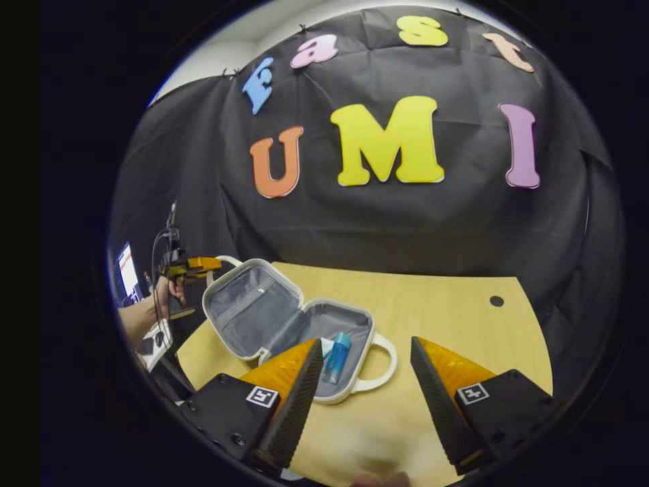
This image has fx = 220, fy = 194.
What's the range from the camera to pixel (493, 287)?
A. 535 mm
B. 210 mm
C. 335 mm
A. 535 mm
What's the range from the camera to pixel (397, 216)?
A. 671 mm
B. 311 mm
A. 671 mm
What's the range from the camera to pixel (307, 99)?
A. 451 mm
B. 673 mm
B. 673 mm
What's the range from the camera to pixel (313, 230)?
A. 2289 mm
B. 1399 mm
C. 522 mm
D. 855 mm
D. 855 mm
What's the range from the camera to pixel (255, 247)?
A. 1076 mm
B. 514 mm
C. 2252 mm
A. 1076 mm
What's the range from the camera to pixel (281, 208)?
A. 896 mm
B. 2527 mm
C. 1505 mm
A. 896 mm
Find the distance between pixel (236, 364) and the camera.
A. 903 mm
B. 224 mm
C. 450 mm
D. 1810 mm
C. 450 mm
